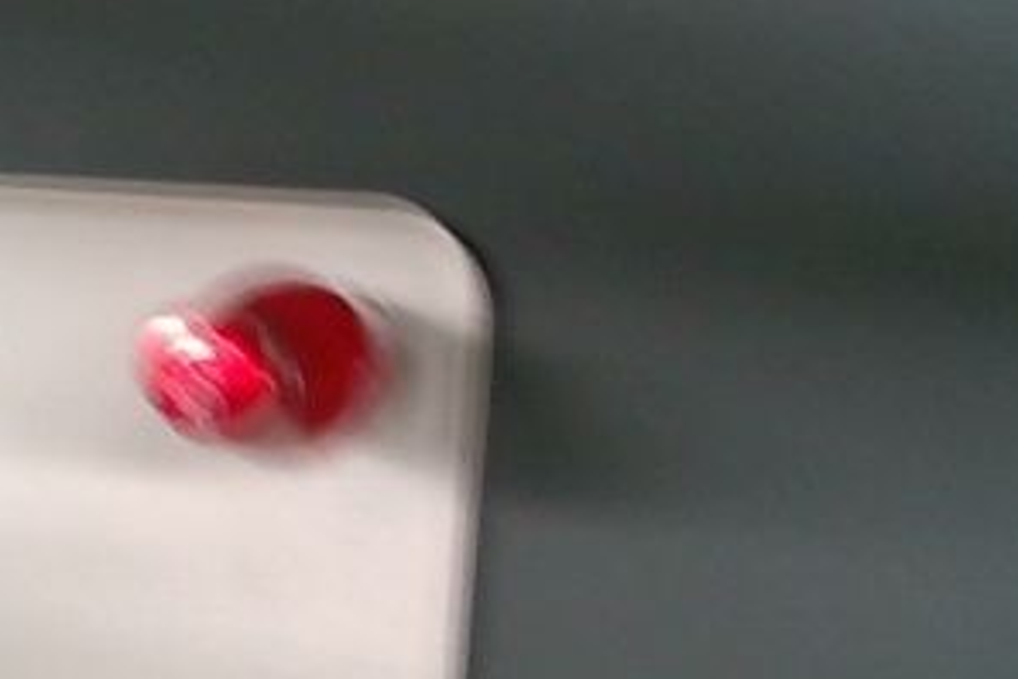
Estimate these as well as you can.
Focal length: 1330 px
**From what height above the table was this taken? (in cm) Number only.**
47.0

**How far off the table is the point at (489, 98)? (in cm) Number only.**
0.0

